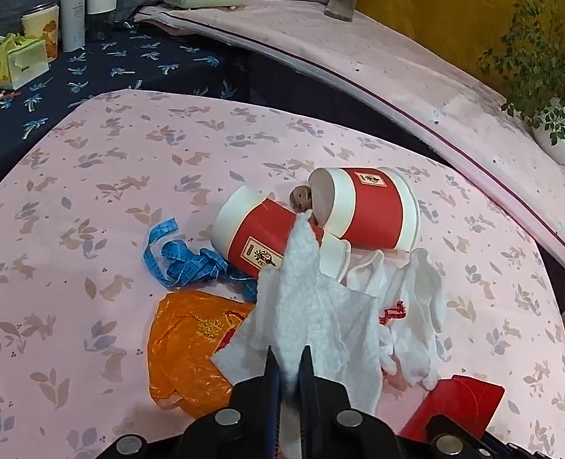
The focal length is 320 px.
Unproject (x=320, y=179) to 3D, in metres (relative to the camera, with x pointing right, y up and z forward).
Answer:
(0.029, 0.039, 0.248)

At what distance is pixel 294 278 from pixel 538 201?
43.5cm

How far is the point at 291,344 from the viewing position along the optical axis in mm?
114

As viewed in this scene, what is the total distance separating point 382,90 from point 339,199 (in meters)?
0.30

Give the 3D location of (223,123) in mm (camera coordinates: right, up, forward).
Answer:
(-68, 125, 361)

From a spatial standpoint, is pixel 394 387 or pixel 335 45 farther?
pixel 335 45

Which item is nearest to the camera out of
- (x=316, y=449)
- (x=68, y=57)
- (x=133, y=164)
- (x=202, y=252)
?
(x=316, y=449)

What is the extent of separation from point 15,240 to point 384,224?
0.32m

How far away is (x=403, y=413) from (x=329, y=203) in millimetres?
160

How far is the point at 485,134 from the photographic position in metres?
0.47

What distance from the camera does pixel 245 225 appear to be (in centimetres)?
19.7

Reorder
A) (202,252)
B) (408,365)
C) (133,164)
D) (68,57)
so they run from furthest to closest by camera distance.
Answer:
(68,57)
(133,164)
(202,252)
(408,365)

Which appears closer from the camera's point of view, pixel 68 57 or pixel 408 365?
pixel 408 365

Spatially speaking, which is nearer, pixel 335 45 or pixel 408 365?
pixel 408 365

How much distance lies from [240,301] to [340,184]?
4.38 inches

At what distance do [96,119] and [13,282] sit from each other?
24.2 centimetres

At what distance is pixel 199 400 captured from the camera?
146mm

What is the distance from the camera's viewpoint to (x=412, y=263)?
226mm

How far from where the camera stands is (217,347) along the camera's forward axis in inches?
6.27

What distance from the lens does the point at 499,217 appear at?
0.37 m

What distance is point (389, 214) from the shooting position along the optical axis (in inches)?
9.83

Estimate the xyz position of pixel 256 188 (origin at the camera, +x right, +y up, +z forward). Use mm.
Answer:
(-23, 37, 289)

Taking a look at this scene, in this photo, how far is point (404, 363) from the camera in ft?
0.60
